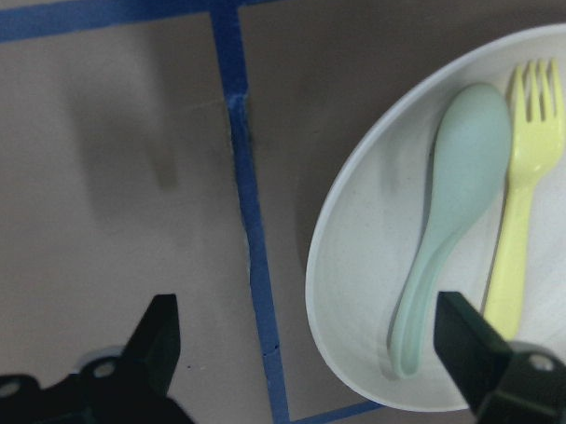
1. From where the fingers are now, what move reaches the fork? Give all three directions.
right: 3.9 inches, up: 2.3 inches and forward: 1.6 inches
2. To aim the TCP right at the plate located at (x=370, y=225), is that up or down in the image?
up
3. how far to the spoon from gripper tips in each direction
right: 2.7 inches, up: 2.0 inches and forward: 1.4 inches
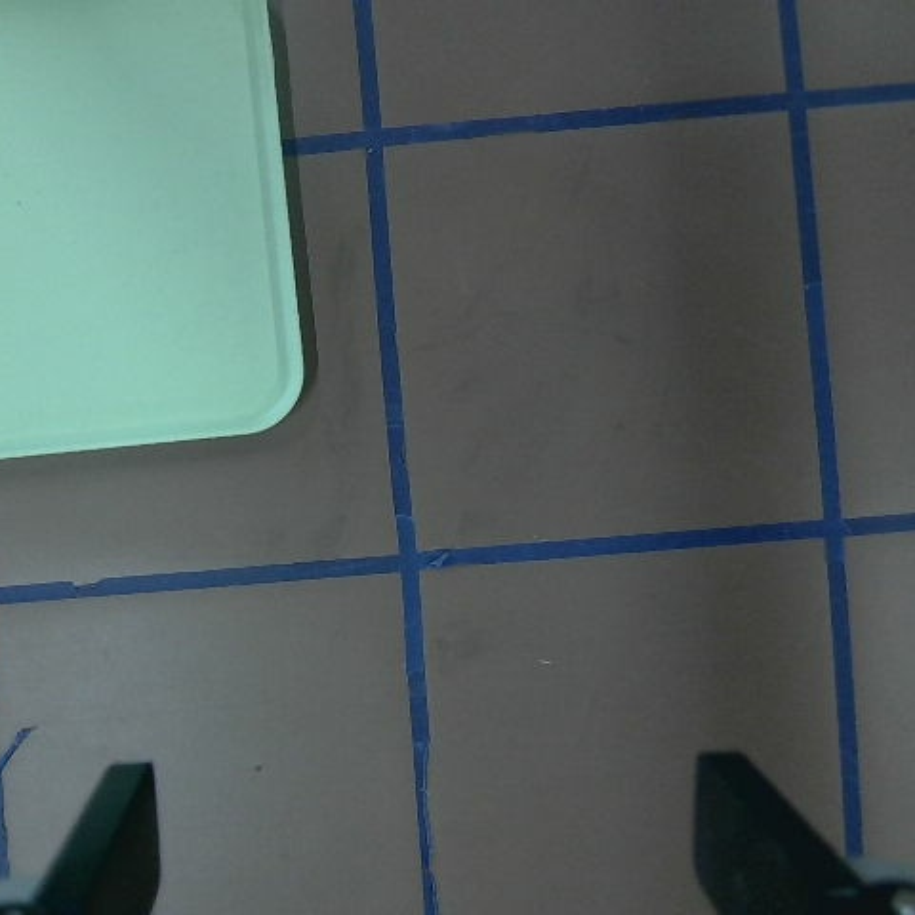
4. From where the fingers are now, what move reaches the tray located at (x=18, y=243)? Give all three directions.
left: 8.0 inches, up: 5.6 inches and forward: 13.6 inches
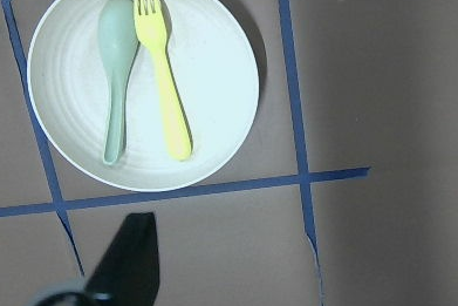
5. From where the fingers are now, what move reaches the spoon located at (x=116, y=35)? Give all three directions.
left: 6.2 inches, up: 0.9 inches and forward: 12.2 inches
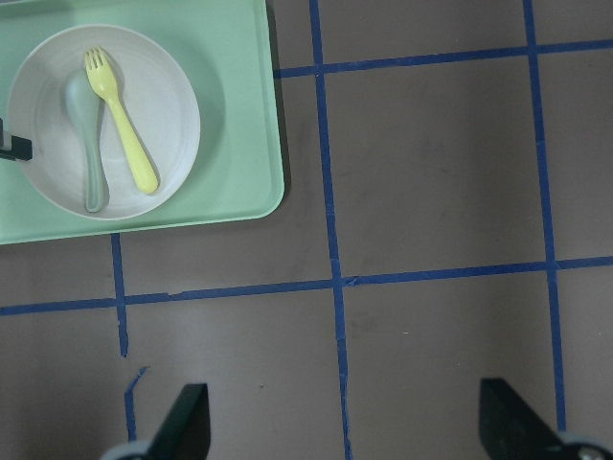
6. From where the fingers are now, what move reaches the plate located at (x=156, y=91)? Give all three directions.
left: 7.2 inches, up: 7.0 inches and forward: 13.8 inches
